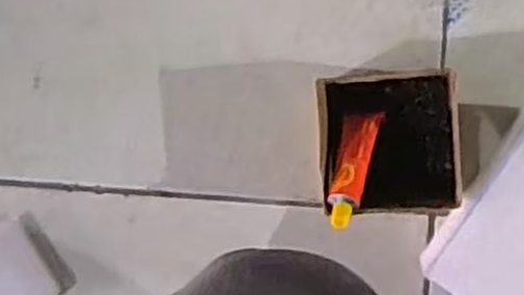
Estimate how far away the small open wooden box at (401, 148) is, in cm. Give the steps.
Edge pixels: (318, 139), (458, 139)
Physical span ≈ 9.9 cm
Span in the image = 458 - 318 = 140 px
Focal length ≈ 770 px
Depth = focal length · physical span / span in the image = 770 · 9.9 / 140 = 54.5 cm
